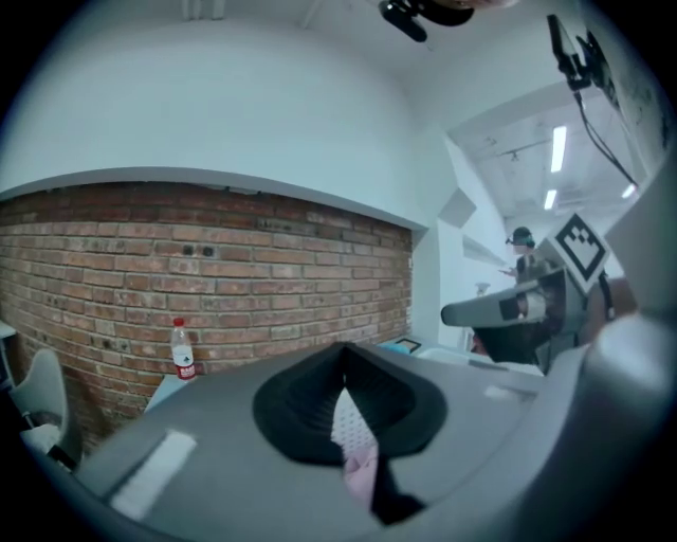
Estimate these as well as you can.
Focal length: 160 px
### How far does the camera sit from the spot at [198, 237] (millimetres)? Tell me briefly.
The spot at [198, 237] has a depth from the camera of 432 mm.

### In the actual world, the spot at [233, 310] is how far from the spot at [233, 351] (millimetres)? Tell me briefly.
Taking depth into account, the spot at [233, 310] and the spot at [233, 351] are 154 mm apart.

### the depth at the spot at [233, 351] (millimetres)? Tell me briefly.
The camera is separated from the spot at [233, 351] by 469 mm.

